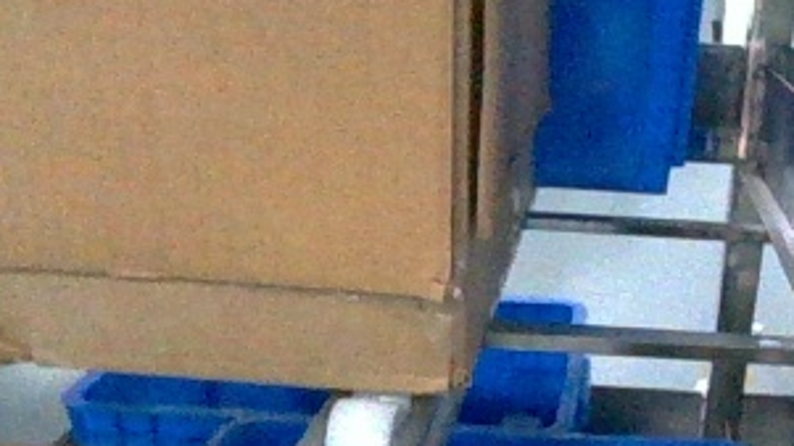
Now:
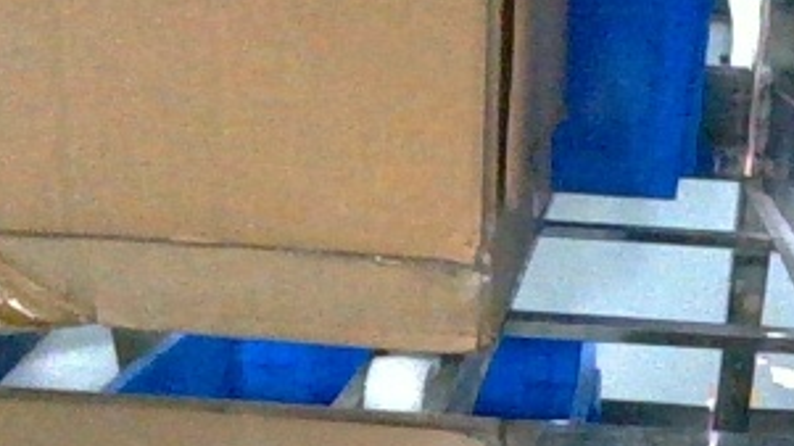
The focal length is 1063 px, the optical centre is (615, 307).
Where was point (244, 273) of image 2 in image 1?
[191, 308]
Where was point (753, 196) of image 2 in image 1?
[747, 182]
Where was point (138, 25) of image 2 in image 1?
[64, 38]
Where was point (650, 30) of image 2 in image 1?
[639, 14]
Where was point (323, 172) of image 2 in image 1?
[275, 199]
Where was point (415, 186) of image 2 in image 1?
[378, 213]
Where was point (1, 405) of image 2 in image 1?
out of view
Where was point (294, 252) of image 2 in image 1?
[246, 285]
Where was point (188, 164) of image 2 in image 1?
[125, 192]
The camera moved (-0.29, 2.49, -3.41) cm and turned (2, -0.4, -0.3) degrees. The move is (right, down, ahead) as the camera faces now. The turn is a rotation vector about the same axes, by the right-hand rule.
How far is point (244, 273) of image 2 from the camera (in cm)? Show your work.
Match in image 1: (191, 308)
Lens distortion: small
Corrected for the turn = (191, 308) rotated by (-2, 0.4, 0.3) degrees = (199, 343)
Shift in y = 343 - 273 = 70 px
Pixels from centre = 343 - 307 = 36 px
Depth = (focal length * move down - pixels from centre * move ahead) / shift = (1063 * 2.49 - 36 * (-3.41)) / 70 = (2646.87 - (-122.76)) / 70 = 2769.63 / 70 = 39.6 cm
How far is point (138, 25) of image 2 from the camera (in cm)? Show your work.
Match in image 1: (64, 38)
Lens distortion: small
Corrected for the turn = (64, 38) rotated by (-2, 0.4, 0.3) degrees = (79, 75)
Shift in x = 79 - 138 = -59 px
Pixels from centre = 79 - 615 = -536 px
Depth = (focal length * move right - pixels from centre * move ahead) / shift = (1063 * (-0.29) - (-536) * (-3.41)) / (-59) = (-308.27 - 1827.76) / (-59) = -2136.03 / (-59) = 36.2 cm
